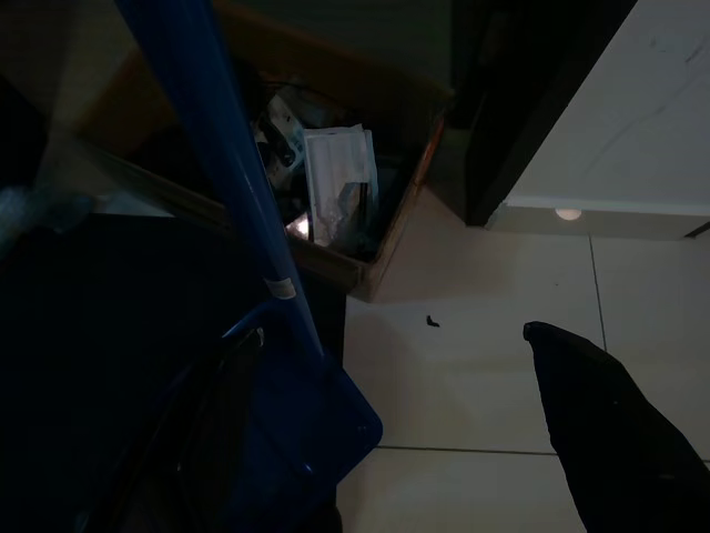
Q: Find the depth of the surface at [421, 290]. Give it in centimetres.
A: roughly 70.8 centimetres
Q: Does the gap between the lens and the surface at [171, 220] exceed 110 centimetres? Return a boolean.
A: false
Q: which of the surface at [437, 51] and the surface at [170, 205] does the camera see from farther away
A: the surface at [437, 51]
